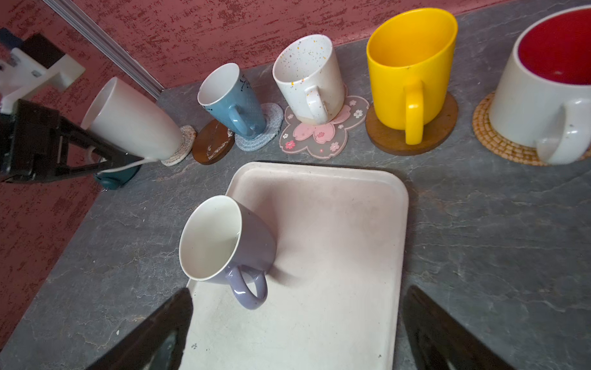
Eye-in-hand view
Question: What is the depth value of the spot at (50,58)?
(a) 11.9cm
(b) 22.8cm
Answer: b

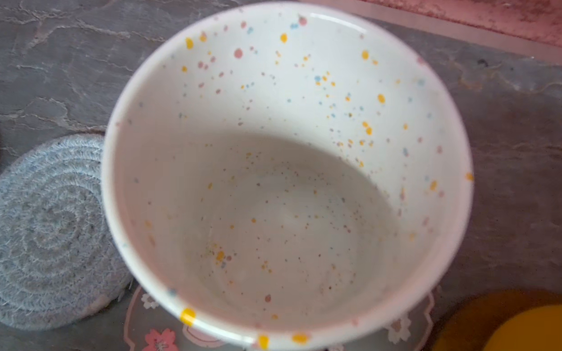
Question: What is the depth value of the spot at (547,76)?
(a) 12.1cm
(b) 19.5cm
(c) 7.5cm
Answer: b

